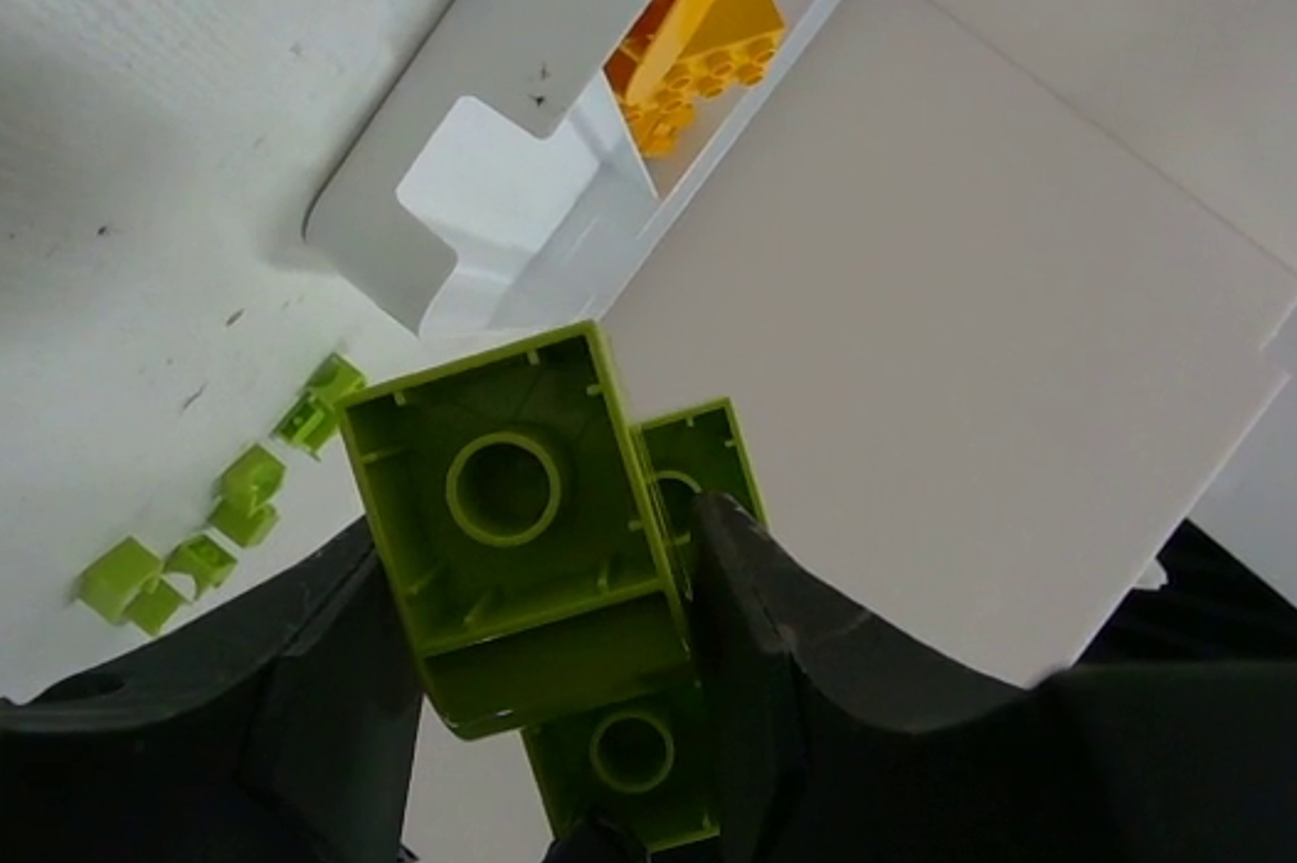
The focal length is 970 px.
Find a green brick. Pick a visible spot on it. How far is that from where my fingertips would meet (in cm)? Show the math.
Where the fingertips would meet: at (578, 506), depth ~ 14.9 cm
Green brick: at (504, 491), depth ~ 12.7 cm
Forward = object depth - fingertip depth = 12.7 - 14.9 = -2.2 cm
Right of the fingertips ~ -0.9 cm
Down from the fingertips ~ -0.4 cm
Distance = sqrt(forward**2 + right**2 + down**2) = sqrt((-2.2)**2 + (-0.9)**2 + (-0.4)**2) = 2.4 cm
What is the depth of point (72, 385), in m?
0.190
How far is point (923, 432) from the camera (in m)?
0.843
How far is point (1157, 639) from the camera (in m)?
3.280
